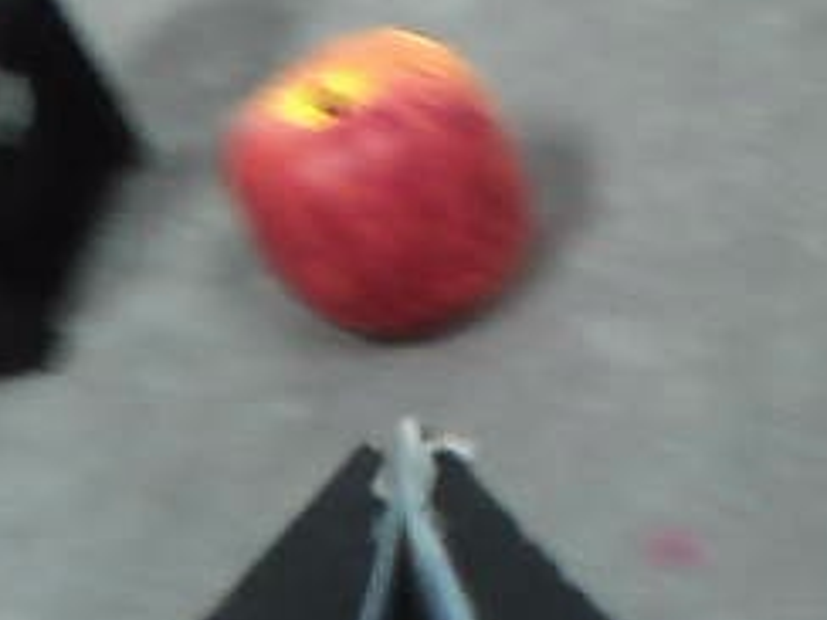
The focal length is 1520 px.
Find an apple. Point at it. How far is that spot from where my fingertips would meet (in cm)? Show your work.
Where the fingertips would meet: at (418, 476), depth: about 13.4 cm
Apple: at (374, 167), depth: about 36.2 cm
Ahead = object depth - fingertip depth = 36.2 - 13.4 = 22.8 cm
Right of the fingertips: about -1.1 cm
Down from the fingertips: about -2.9 cm
Straight-line distance = sqrt(ahead^2 + right^2 + down^2) = sqrt(22.8^2 + (-1.1)^2 + (-2.9)^2) = 23.0 cm
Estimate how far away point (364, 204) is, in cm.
36.3
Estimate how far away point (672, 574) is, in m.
0.30
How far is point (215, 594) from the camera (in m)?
0.35
